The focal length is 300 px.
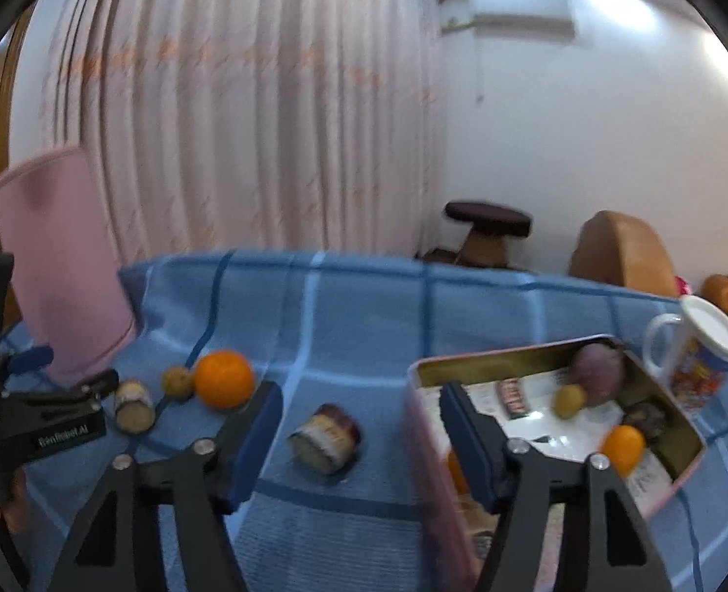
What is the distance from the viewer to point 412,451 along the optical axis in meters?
0.16

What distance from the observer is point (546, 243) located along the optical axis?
2.07 metres

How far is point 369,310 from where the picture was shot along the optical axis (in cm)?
26.2

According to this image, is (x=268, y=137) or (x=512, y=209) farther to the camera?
(x=512, y=209)

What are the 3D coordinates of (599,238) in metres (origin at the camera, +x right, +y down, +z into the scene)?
(1.161, -0.298, 1.126)

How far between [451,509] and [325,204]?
1.41m

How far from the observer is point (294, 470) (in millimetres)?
156

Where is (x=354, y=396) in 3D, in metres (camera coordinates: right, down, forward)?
(-0.007, 0.075, 0.215)

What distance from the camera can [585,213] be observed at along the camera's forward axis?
5.813ft

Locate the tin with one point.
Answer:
[673,490]

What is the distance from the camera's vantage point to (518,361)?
19.7cm

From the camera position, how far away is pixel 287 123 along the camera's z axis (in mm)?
1122

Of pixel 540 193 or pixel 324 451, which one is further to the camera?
pixel 540 193

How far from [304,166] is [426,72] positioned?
139.6 cm

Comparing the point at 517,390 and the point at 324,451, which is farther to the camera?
the point at 517,390

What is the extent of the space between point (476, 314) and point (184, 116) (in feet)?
3.58

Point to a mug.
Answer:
[695,358]

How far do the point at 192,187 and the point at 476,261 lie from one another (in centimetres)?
173.0

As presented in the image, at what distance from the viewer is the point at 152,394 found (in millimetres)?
197
